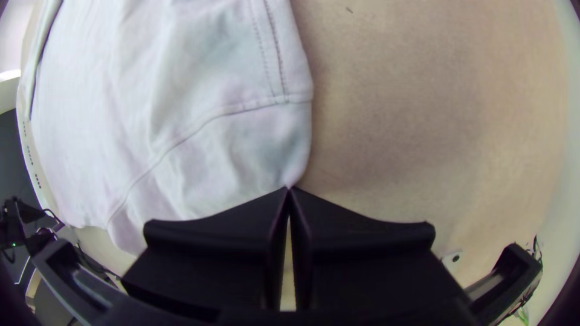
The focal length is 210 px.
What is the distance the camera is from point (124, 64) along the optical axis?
103mm

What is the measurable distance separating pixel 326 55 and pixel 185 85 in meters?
0.073

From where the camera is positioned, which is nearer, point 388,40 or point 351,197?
point 388,40

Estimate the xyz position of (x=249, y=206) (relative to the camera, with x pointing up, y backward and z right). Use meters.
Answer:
(-0.024, -0.070, -0.014)

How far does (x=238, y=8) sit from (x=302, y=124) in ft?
0.212

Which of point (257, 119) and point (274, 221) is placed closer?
point (274, 221)

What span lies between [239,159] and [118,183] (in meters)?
0.123

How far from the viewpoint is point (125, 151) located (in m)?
0.121

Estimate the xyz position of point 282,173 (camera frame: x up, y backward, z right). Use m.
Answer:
(-0.018, -0.103, -0.004)

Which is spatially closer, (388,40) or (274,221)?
(274,221)

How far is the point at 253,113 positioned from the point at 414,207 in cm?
11.0

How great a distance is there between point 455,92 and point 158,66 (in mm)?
167

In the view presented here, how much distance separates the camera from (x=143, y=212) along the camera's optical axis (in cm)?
12.7

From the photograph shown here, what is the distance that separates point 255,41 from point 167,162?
8.7 cm

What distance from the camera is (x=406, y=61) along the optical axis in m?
0.085

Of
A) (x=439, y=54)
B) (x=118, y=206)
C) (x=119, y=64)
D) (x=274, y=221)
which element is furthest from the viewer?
(x=118, y=206)

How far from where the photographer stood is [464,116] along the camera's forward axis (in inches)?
3.44

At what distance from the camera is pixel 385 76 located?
0.293ft

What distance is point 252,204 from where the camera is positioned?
0.239 ft

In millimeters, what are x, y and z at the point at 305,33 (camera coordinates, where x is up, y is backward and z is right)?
(49, -88, 7)

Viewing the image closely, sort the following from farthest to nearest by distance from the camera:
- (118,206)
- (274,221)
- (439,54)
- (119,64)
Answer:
(118,206) > (119,64) > (439,54) > (274,221)

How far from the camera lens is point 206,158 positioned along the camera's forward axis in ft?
0.344

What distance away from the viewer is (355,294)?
2.9cm
